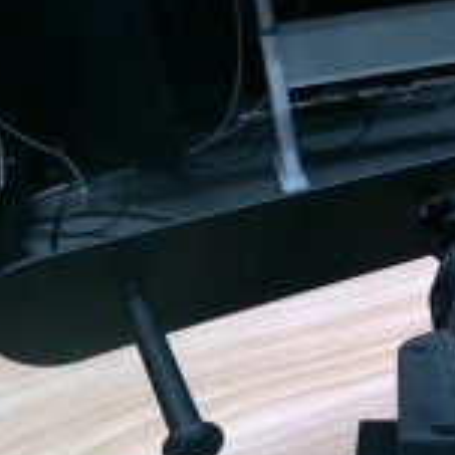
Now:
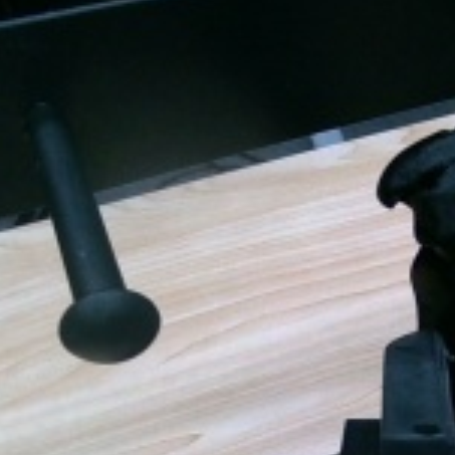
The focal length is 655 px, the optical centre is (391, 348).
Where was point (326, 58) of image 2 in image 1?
[326, 241]
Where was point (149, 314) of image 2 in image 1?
[218, 436]
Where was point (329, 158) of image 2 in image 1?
hidden
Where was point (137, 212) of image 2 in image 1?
hidden
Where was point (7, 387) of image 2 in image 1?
out of view
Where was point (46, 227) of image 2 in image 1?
hidden
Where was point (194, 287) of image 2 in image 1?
[194, 378]
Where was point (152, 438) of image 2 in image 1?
out of view
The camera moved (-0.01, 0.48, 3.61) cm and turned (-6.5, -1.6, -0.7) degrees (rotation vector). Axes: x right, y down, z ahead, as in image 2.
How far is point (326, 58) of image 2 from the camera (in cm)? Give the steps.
Match in image 1: (326, 241)
Lens distortion: small
With the camera's turn undone = (326, 241) rotated by (6.5, 1.6, 0.7) degrees = (345, 163)
Shift in y = 163 - 58 = 105 px
Pixels from centre = 163 - 348 = -185 px
Depth = (focal length * move down - pixels from centre * move ahead) / shift = (655 * 0.48 - (-185) * 3.61) / 105 = (314.4 - (-667.85)) / 105 = 982.25 / 105 = 9.4 cm
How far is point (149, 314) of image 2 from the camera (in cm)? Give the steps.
Match in image 1: (218, 436)
Lens distortion: small
With the camera's turn undone = (218, 436) rotated by (6.5, 1.6, 0.7) degrees = (238, 359)
Shift in x = 238 - 149 = 89 px
Pixels from centre = 238 - 391 = -153 px
Depth = (focal length * move right - pixels from centre * move ahead) / shift = (655 * (-0.01) - (-153) * 3.61) / 89 = (-6.55 - (-552.33)) / 89 = 545.78 / 89 = 6.1 cm
